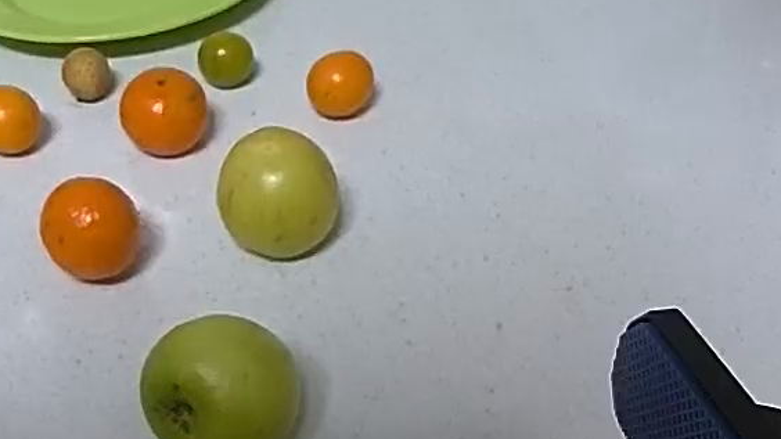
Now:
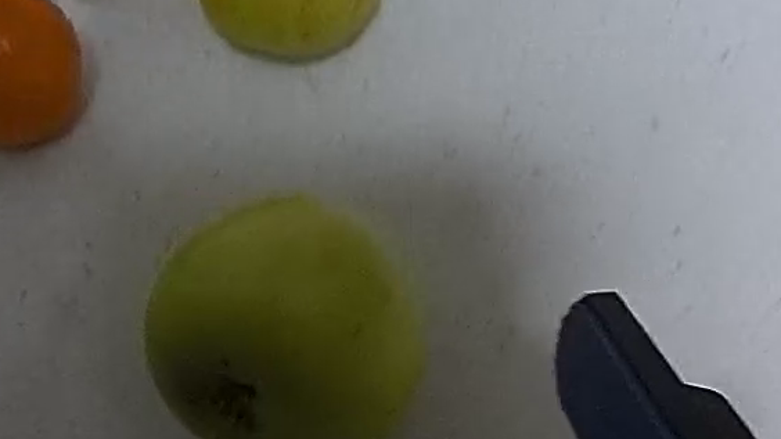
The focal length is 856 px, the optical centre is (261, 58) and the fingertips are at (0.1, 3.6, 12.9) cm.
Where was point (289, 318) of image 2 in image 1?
[214, 369]
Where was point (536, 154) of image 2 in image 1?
[411, 332]
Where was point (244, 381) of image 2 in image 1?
[185, 401]
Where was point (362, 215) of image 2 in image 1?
[292, 351]
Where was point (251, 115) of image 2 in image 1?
[239, 286]
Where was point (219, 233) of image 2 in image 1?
[189, 326]
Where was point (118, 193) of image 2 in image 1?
[148, 317]
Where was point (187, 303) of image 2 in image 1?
[164, 356]
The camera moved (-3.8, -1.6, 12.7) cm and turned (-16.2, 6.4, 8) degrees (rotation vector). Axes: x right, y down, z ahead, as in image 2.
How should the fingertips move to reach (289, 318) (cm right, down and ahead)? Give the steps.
Match in image 1: (214, 369)
Lens distortion: too large to triangulate
Depth ~ 12.7 cm
Right of the camera = (x - centre x) * depth / focal length = (289 - 261) * 12.7 / 856 = 0.4 cm
Down from the camera = (y - centre y) * depth / focal length = (318 - 58) * 12.7 / 856 = 3.9 cm
From the fingertips = (right, down, depth) - fingertips = (0.4, 3.9, 12.7) - (0.1, 3.6, 12.9) = (0.3, 0.3, -0.2) cm
Would closing now pinch that exact spot? yes
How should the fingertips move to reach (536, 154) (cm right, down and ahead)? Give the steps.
Match in image 1: (411, 332)
Lens distortion: small
Without the rotation = (411, 332) rotated by (16.2, -6.4, -8) degrees = (327, 64)
Shift in x = 327 - 536 = -209 px
Pixels from centre = 327 - 261 = 66 px
Depth = (focal length * move right - pixels from centre * move ahead) / shift = (856 * (-3.8) - 66 * 12.7) / (-209) = (-3252.8 - 838.2) / (-209) = -4091 / (-209) = 19.6 cm
Right of the camera ~ 6.6 cm
Down from the camera ~ 2.3 cm
From the fingertips = (right, down, depth) - fingertips = (6.6, 2.3, 19.6) - (0.1, 3.6, 12.9) = (6.5, -1.3, 6.7) cm
Would closing now pinch that exact spot? no
